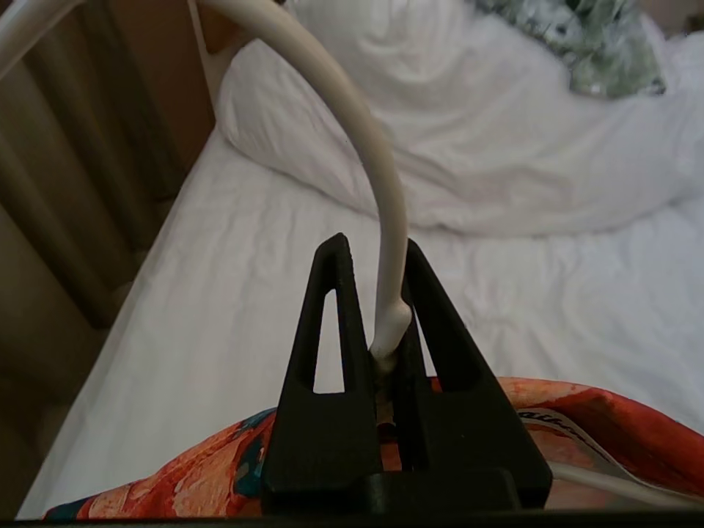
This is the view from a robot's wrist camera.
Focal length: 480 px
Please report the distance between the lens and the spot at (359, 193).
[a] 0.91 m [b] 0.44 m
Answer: [a]
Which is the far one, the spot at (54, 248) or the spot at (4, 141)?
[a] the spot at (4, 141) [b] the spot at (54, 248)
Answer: [b]
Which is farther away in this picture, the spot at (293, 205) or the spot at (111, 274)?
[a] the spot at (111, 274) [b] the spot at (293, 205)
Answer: [a]
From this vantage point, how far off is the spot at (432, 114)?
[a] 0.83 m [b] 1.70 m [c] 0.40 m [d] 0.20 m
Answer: [a]
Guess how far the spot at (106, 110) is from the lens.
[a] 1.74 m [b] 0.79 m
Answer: [a]
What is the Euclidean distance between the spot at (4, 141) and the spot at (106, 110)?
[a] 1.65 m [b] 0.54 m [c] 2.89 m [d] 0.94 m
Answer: [b]
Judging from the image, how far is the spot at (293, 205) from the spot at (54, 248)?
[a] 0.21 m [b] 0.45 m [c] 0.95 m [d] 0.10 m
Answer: [c]
